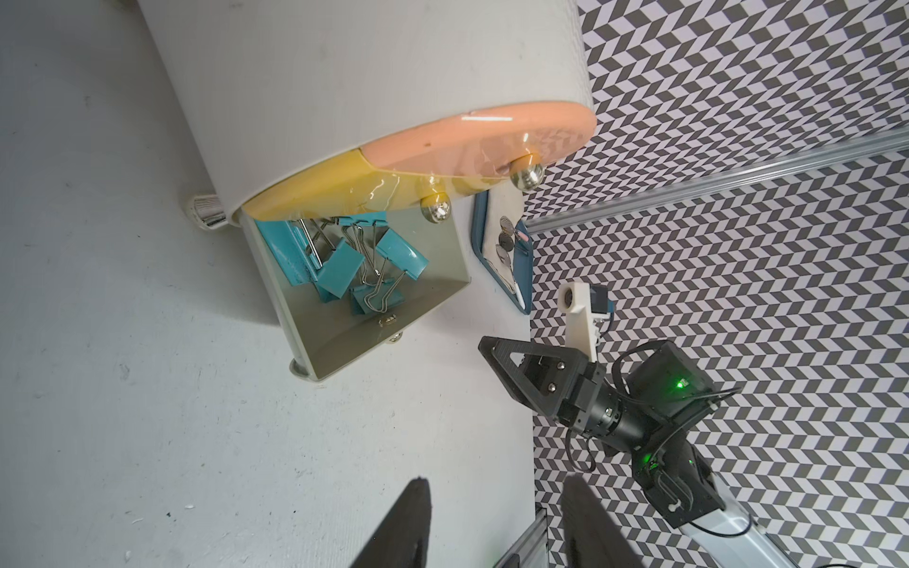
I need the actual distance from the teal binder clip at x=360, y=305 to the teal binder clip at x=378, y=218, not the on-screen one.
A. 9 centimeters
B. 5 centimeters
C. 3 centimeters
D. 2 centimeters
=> A
